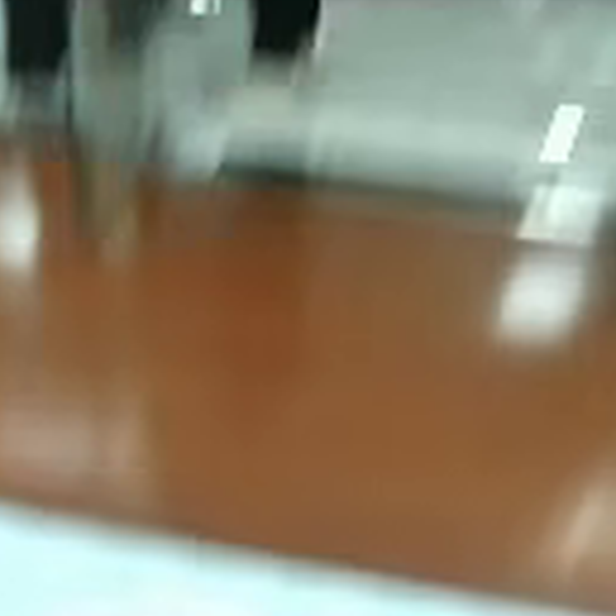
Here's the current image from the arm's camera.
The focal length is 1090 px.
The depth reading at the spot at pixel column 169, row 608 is 83.1 centimetres.
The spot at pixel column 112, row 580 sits 85.0 centimetres from the camera.
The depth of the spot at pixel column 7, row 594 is 82.8 centimetres.
